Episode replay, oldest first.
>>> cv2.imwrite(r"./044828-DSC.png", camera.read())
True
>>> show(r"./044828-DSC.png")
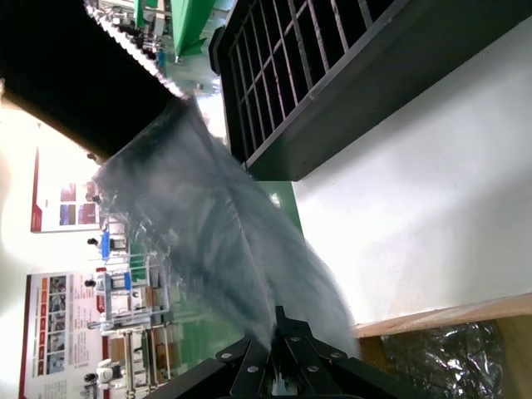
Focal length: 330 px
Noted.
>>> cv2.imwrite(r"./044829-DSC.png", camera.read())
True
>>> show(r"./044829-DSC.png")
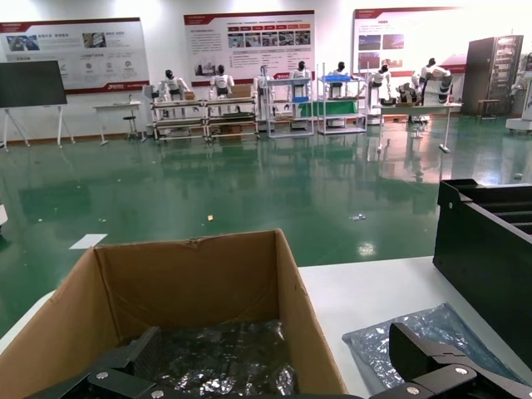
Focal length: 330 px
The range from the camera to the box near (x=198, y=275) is 0.43 m.
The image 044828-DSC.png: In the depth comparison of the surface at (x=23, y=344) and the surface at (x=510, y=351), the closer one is the surface at (x=510, y=351).
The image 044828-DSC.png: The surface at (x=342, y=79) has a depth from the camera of 0.37 m.
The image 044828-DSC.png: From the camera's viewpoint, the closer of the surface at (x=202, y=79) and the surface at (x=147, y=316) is the surface at (x=202, y=79).
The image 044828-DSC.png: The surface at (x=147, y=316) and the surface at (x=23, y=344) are 2.15 m apart.
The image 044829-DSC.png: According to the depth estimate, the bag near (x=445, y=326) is 0.44 m from the camera.
